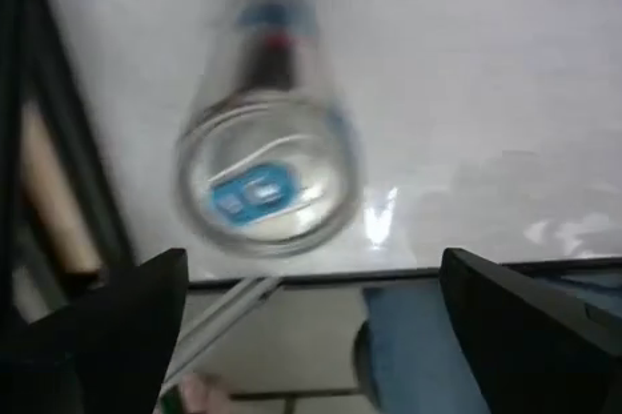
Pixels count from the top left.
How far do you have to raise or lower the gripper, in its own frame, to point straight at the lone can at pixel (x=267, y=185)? 18 millimeters up
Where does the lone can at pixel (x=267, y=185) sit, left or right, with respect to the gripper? Left
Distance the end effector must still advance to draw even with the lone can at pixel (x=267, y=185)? Approx. 11 millimeters
